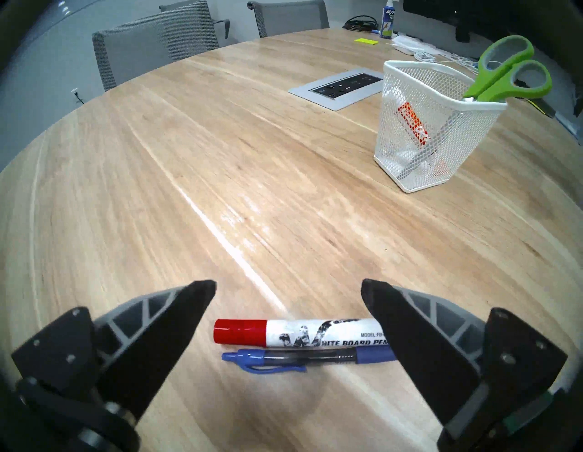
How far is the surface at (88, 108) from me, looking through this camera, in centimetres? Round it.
45 centimeters.

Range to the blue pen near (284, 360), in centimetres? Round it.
14 centimeters.

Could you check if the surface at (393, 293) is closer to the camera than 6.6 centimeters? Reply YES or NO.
NO.

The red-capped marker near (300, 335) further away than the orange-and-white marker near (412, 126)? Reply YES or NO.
NO.

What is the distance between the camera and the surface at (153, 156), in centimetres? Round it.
29 centimeters.

